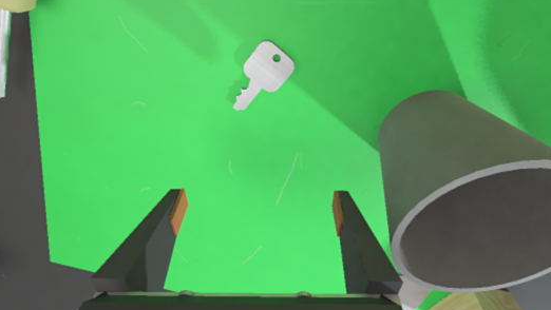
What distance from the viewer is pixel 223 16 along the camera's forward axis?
14.0cm

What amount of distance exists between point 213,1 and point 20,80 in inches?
4.50

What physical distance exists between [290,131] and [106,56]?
0.101 meters

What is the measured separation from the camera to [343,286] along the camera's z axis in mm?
264

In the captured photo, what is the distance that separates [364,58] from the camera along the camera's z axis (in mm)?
147

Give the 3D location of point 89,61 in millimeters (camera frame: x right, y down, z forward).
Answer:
(-93, -47, 156)

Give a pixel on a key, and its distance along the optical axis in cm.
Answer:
[264, 72], 15.1 cm

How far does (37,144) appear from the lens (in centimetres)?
18.9

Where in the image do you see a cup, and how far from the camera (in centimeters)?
(485,211), 14.5 centimeters

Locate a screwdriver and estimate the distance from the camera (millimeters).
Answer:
(8,1), 125 millimeters

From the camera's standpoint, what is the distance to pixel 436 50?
143 mm

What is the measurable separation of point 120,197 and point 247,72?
0.433 ft

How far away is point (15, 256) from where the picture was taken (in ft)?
0.855

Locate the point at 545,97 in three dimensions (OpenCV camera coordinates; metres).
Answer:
(0.139, -0.030, 0.153)

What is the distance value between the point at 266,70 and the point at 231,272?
0.183 m

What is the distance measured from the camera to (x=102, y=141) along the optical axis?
18.5 centimetres

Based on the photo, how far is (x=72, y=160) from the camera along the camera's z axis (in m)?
0.195
